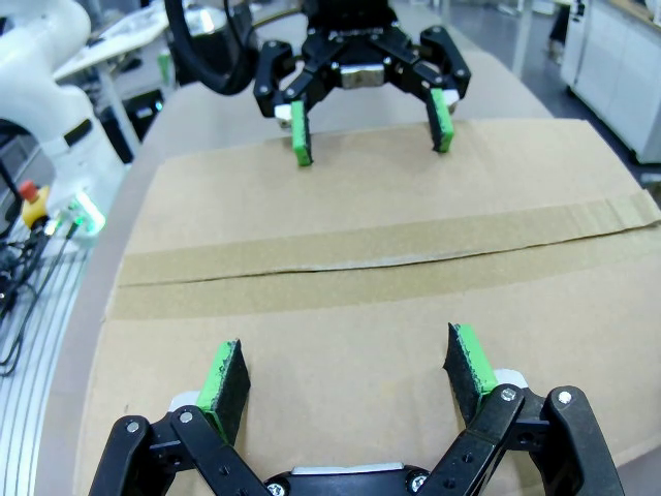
1. Could you check which is nearer to the camera, the spot at pixel (301,375) or the spot at pixel (334,207)? Reply in plain English.
The spot at pixel (301,375) is closest.
2. Tell me how far into the scene the spot at pixel (492,440) sits, measured from the camera. [cm] Reply in plain English.
It's about 7.5 cm away.
3. Give me the depth of the spot at pixel (549,377). [cm] Reply in plain English.
It's 13.2 cm away.
4. Looking at this photo, is the spot at pixel (528,248) farther from the camera than the spot at pixel (41,37)? Return a boolean.
False
